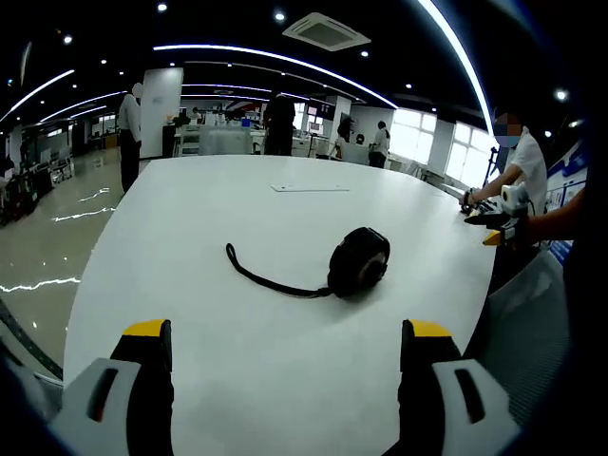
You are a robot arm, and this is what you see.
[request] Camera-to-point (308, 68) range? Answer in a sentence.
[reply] Point (308, 68) sits about 409.2 cm away.
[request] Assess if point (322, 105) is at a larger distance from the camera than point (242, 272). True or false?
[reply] true
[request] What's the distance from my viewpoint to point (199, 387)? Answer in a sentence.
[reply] Its depth is about 12.0 cm.
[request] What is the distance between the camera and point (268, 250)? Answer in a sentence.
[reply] Point (268, 250) sits about 31.7 cm away.
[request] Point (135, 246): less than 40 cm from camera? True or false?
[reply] true
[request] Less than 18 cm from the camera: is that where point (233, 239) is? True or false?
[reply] false
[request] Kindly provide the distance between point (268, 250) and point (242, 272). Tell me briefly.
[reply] Close to 6.9 cm.
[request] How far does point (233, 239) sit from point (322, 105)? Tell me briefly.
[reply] Approximately 406.9 cm.
